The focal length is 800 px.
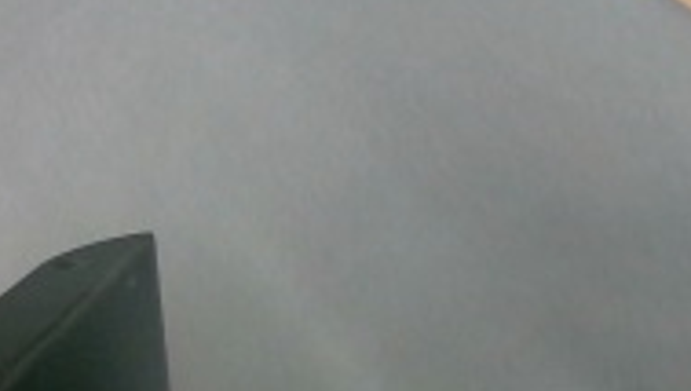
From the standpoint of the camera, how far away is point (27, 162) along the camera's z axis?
0.15m

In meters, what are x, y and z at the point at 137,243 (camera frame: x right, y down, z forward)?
(-0.022, 0.005, 0.089)

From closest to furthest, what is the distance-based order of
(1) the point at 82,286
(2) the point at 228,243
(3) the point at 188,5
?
(1) the point at 82,286, (2) the point at 228,243, (3) the point at 188,5

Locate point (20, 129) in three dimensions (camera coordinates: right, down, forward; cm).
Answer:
(-5.9, -1.2, 15.5)

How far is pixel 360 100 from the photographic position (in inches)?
5.92

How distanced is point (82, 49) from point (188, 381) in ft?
0.24

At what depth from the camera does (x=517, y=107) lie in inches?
5.75

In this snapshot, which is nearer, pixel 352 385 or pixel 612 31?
pixel 352 385

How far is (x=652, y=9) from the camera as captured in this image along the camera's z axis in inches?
6.10

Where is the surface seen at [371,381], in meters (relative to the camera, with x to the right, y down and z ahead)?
(0.004, 0.029, 0.124)

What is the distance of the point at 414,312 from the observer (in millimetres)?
129

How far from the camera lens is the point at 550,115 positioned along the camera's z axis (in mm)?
144

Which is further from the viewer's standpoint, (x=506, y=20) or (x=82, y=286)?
(x=506, y=20)

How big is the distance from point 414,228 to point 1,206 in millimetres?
73

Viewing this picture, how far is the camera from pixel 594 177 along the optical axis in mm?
137

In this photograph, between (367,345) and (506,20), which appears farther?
(506,20)

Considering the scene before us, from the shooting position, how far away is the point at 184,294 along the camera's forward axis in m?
0.14

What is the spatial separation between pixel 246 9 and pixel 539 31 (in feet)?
0.19

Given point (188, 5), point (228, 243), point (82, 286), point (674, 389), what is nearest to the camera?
point (82, 286)

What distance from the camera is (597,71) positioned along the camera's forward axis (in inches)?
5.84

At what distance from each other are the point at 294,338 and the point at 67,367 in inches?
2.27

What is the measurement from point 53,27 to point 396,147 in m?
0.07
